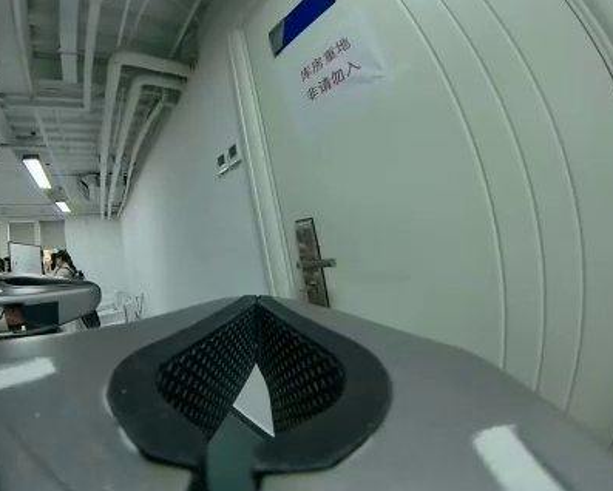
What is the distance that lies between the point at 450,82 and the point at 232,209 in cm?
87.2

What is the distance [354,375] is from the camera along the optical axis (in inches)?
2.57

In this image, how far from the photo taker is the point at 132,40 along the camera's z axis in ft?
2.832

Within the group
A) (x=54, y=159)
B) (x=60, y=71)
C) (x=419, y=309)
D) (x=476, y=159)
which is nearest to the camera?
(x=476, y=159)

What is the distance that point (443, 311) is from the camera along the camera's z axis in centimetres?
48.3

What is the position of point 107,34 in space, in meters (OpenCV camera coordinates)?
(-1.216, -1.268, 0.727)

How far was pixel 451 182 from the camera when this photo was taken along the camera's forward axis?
1.380ft

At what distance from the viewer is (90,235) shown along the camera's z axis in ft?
11.450

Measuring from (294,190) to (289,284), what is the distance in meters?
0.314

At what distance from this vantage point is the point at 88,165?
7.566 feet

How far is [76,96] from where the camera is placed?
1.079 meters

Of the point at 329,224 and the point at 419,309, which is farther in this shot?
the point at 329,224

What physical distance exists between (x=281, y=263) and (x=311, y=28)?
0.758m

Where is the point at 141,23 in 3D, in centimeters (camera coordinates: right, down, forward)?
(-97.5, -132.0, 77.5)

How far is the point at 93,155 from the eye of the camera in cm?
208.1

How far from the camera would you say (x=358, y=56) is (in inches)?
18.03

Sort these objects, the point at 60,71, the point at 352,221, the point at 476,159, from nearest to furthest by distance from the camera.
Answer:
1. the point at 476,159
2. the point at 352,221
3. the point at 60,71

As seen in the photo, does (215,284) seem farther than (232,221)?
Yes

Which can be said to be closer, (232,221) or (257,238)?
(257,238)

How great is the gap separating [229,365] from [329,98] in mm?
634

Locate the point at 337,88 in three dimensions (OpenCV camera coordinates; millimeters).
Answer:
(95, -398, 521)

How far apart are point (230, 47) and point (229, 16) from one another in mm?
235

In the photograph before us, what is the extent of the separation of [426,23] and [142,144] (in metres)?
2.811
